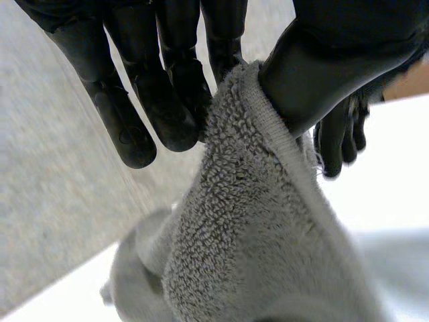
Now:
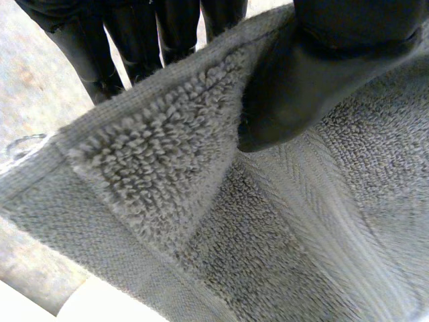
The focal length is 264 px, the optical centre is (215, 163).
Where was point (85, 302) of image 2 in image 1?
out of view
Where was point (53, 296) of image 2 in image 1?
out of view
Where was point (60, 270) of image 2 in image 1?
out of view
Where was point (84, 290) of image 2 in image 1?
out of view
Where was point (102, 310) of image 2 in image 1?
out of view
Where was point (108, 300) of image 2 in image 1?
out of view
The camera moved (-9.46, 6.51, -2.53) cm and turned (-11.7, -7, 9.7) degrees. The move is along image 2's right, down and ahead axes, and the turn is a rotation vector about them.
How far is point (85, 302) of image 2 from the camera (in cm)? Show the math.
Same point in image 1: out of view, so can't triangulate
Estimated depth ≈ 53.0 cm
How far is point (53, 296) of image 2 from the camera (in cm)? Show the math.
Same point in image 1: out of view, so can't triangulate
Estimated depth ≈ 58.4 cm
